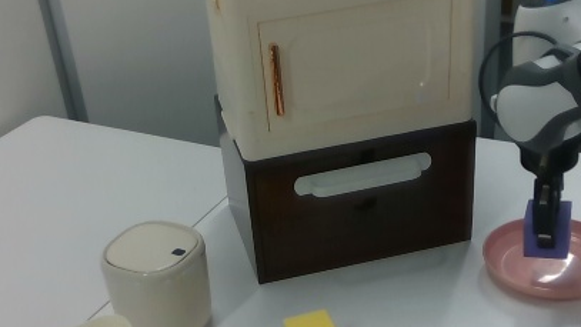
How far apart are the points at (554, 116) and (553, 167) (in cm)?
21.5
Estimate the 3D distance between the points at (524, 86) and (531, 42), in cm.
11.5
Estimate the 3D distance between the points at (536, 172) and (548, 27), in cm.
20.5
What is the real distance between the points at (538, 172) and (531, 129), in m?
0.196
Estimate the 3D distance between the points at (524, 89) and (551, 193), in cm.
24.4
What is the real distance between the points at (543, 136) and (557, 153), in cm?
17.3
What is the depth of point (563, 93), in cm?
90.5
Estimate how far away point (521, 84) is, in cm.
95.3
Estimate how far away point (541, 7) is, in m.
1.017
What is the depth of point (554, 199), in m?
1.173
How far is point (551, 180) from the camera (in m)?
1.142
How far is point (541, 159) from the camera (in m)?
1.128
